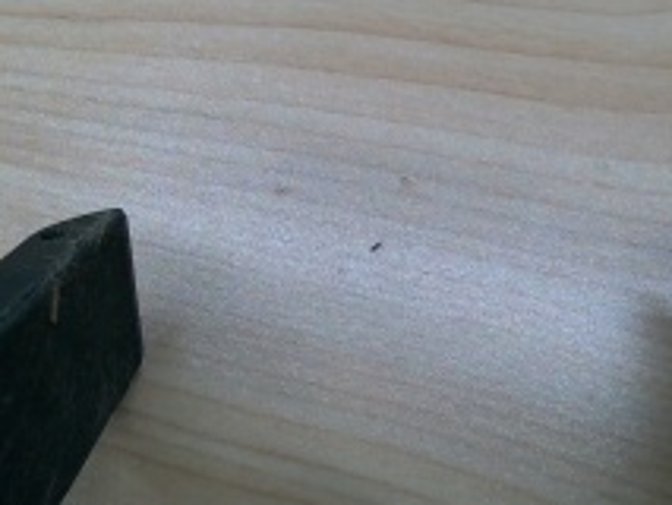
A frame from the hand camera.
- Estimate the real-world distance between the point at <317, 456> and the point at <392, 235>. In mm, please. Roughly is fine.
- My estimate is 35 mm.
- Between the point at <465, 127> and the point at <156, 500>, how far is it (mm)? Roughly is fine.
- Best guess: 74 mm.
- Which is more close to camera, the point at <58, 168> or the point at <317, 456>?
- The point at <317, 456>, by the look of it.
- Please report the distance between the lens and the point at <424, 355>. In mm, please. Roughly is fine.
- 100 mm, roughly.
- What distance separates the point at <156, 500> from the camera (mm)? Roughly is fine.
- I'd say 93 mm.
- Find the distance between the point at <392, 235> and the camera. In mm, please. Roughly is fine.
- Estimated at 108 mm.
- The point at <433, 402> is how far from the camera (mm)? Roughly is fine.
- That's 97 mm.
